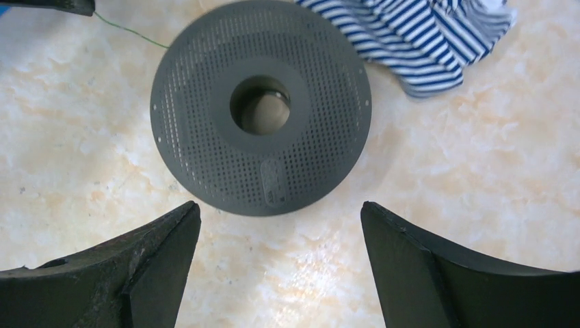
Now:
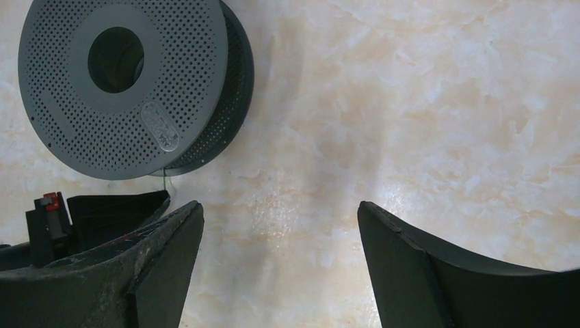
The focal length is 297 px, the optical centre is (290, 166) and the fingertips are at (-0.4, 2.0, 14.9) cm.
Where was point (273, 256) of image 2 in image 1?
[301, 310]
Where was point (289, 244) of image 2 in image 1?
[318, 306]
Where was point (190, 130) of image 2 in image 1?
[297, 202]
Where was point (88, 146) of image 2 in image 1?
[197, 162]
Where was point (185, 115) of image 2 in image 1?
[299, 188]
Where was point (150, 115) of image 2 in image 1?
[268, 170]
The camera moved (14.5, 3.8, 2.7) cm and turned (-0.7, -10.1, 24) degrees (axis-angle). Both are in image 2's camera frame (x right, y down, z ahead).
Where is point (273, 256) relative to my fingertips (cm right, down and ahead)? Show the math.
Same point in image 1: (301, 310)
Lens distortion: small
Corrected for the turn = (301, 310) rotated by (0.7, 10.1, -24) degrees = (412, 283)
Shift in x = 412 - 273 = 139 px
Pixels from centre = 412 - 290 = 122 px
Depth = (focal length * move right - pixels from centre * move ahead) / shift = (297 * 14.5 - 122 * 2.7) / 139 = (4306.5 - 329.4) / 139 = 3977.1 / 139 = 28.6 cm
Right of the camera = (x - centre x) * depth / focal length = (273 - 290) * 28.6 / 297 = -1.6 cm
Down from the camera = (y - centre y) * depth / focal length = (256 - 166) * 28.6 / 297 = 8.7 cm
From the fingertips = (right, down, depth) - fingertips = (-1.6, 8.7, 28.6) - (-0.4, 2.0, 14.9) = (-1.2, 6.7, 13.7) cm
Between the fingers? no
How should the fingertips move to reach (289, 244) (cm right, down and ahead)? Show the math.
Same point in image 1: (318, 306)
Lens distortion: small
Corrected for the turn = (318, 306) rotated by (0.7, 10.1, -24) degrees = (428, 273)
Shift in x = 428 - 289 = 139 px
Pixels from centre = 428 - 290 = 138 px
Depth = (focal length * move right - pixels from centre * move ahead) / shift = (297 * 14.5 - 138 * 2.7) / 139 = (4306.5 - 372.6) / 139 = 3933.9 / 139 = 28.3 cm
Right of the camera ~ -0.1 cm
Down from the camera ~ 7.6 cm
From the fingertips = (right, down, depth) - fingertips = (-0.1, 7.6, 28.3) - (-0.4, 2.0, 14.9) = (0.3, 5.6, 13.4) cm
Between the fingers? no
